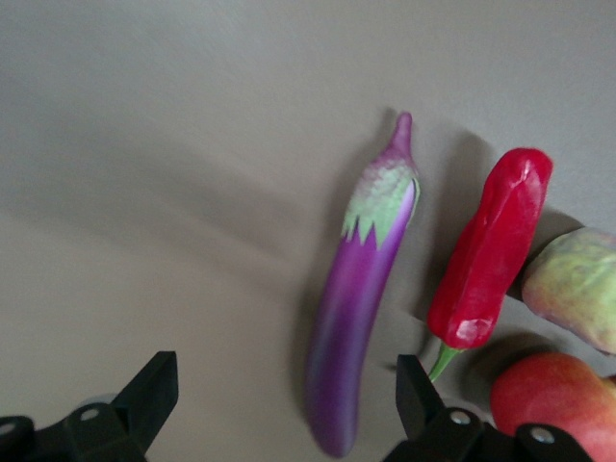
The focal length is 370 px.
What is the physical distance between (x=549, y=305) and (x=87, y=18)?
0.323m

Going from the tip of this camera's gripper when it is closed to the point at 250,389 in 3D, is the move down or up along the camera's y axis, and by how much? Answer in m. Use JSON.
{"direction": "down", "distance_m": 0.059}

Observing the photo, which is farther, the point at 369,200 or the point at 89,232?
the point at 89,232

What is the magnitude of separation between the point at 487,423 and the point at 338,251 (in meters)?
0.139

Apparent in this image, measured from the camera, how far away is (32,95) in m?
0.229

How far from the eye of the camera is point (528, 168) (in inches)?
7.64

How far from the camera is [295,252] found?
25.7cm

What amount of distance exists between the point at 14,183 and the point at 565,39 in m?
0.353

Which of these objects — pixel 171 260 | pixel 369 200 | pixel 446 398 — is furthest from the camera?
pixel 446 398

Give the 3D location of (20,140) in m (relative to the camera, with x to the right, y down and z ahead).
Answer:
(-0.187, -0.061, 0.238)

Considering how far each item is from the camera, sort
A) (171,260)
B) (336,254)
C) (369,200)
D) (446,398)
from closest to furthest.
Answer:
(369,200)
(336,254)
(171,260)
(446,398)

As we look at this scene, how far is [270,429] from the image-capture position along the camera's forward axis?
30.5 centimetres

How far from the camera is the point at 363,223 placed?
0.216m

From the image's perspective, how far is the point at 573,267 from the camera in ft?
0.706

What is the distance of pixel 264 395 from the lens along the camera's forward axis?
0.965ft

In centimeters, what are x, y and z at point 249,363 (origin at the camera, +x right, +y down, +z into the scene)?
(-4.7, 9.8, 28.5)

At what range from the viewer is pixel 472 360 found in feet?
0.924

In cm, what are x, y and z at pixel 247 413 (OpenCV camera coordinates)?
(-5.1, 14.4, 30.0)

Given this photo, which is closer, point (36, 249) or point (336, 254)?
point (336, 254)

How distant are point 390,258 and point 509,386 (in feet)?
0.437

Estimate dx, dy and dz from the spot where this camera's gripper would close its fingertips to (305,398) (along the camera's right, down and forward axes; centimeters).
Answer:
(0.6, 5.7, 10.6)

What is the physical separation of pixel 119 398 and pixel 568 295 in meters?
0.229

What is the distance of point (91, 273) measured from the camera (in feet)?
0.869

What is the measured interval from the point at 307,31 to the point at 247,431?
0.980 ft

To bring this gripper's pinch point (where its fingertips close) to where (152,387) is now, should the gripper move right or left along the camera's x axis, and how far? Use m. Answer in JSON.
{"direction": "left", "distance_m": 0.045}

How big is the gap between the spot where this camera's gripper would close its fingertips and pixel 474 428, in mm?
85

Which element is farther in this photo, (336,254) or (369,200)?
(336,254)
